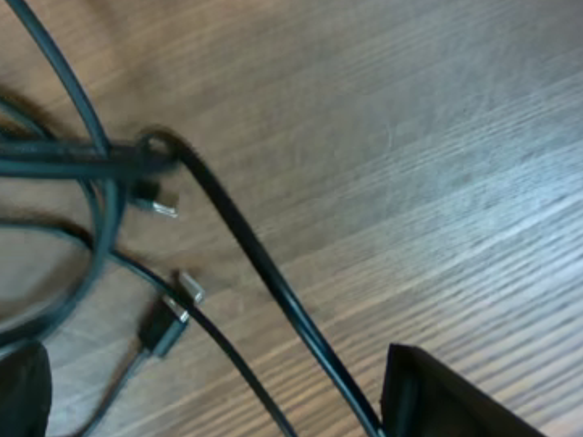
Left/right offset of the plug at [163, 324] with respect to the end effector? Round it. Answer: left 2 cm
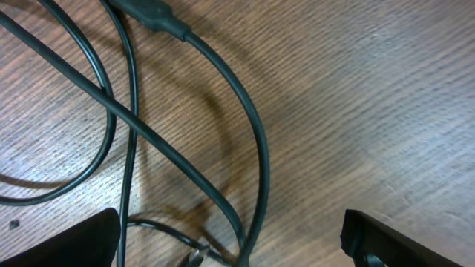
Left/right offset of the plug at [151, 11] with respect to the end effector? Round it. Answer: left 3 cm
